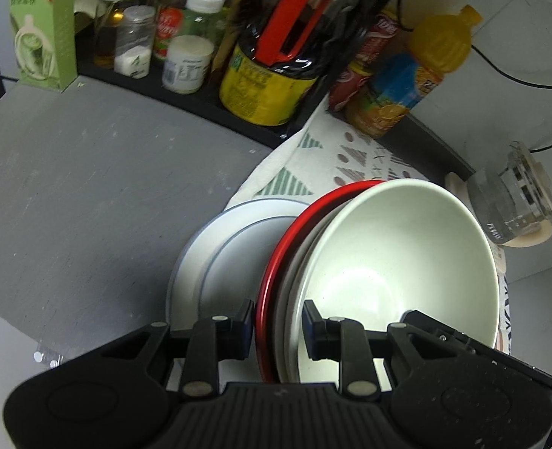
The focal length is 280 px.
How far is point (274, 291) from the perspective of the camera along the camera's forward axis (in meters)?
0.131

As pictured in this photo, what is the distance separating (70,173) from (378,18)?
16.64 inches

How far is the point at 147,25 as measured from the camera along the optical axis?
0.238m

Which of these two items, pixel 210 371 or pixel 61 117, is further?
pixel 61 117

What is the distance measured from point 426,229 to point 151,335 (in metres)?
0.175

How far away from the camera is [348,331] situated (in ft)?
0.296

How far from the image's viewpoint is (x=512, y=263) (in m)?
0.781

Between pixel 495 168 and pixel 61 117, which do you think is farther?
pixel 495 168

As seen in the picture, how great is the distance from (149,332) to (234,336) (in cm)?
3.2

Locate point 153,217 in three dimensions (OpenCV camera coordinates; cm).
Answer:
(-11.9, -0.8, 25.4)

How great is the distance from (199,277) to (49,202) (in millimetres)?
183

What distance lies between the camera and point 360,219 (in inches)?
6.89

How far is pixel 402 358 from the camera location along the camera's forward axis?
0.072 m

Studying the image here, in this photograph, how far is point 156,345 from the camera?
77 millimetres

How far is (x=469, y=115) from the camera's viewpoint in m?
0.422

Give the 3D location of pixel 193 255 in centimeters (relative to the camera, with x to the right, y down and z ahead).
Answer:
(-6.4, 2.4, 21.1)

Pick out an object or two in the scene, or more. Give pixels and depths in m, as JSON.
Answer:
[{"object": "black rack", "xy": [192, 97], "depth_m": 0.303}, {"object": "pale blue plate", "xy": [215, 252], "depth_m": 0.219}, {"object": "pale green bowl", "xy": [396, 267], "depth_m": 0.194}, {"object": "red-rimmed plate", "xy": [279, 259], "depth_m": 0.134}]

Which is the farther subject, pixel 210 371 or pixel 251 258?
pixel 251 258
